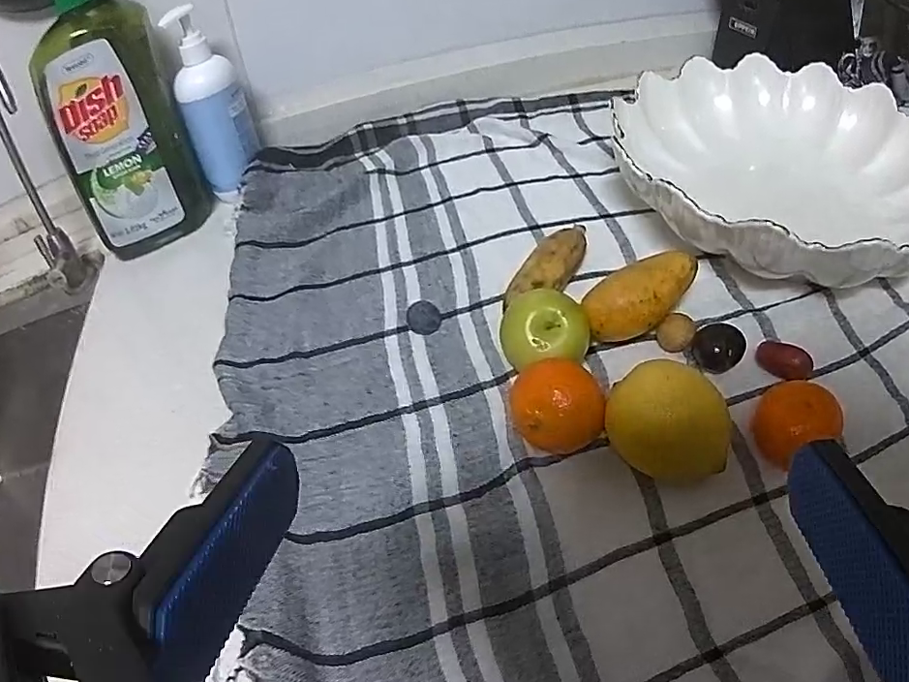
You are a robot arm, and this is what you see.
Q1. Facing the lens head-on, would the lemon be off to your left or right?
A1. left

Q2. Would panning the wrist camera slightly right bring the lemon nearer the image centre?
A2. yes

